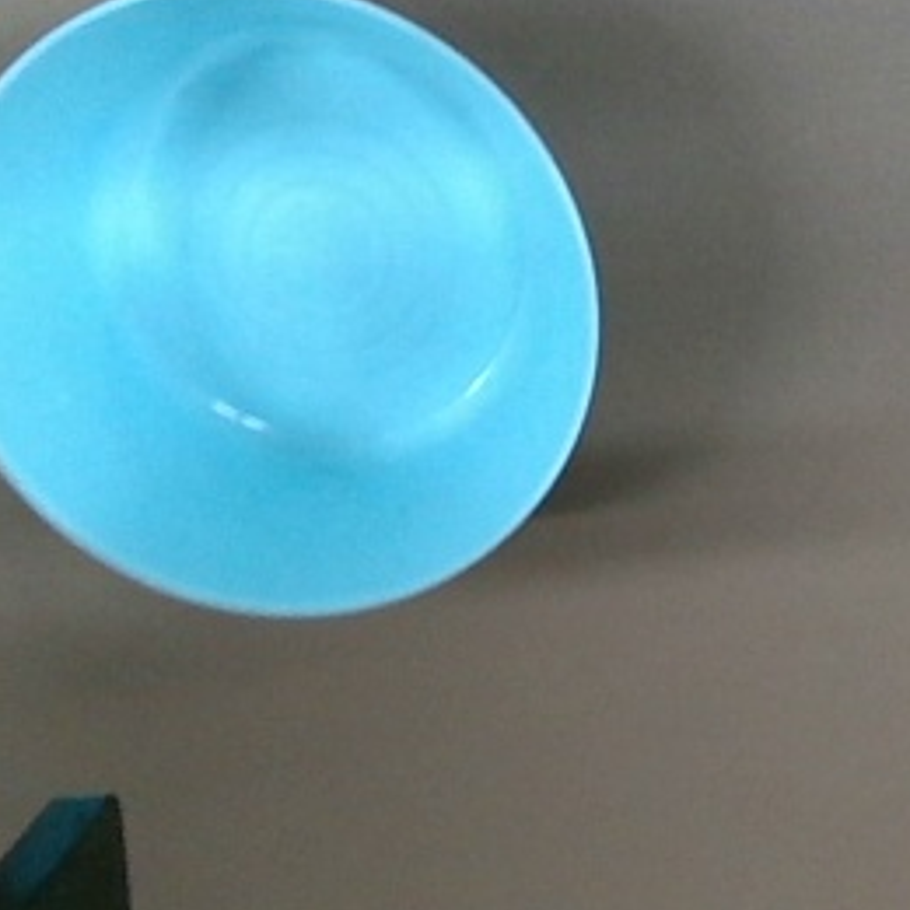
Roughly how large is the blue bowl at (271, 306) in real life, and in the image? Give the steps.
Physical span: about 12.5 cm
Edge pixels: (23, 56), (503, 537)
Span in pixels = sqrt((503 - 23)^2 + (537 - 56)^2) = 680 px
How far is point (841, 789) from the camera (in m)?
0.334
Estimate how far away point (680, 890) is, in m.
0.346
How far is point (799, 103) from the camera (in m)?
0.281
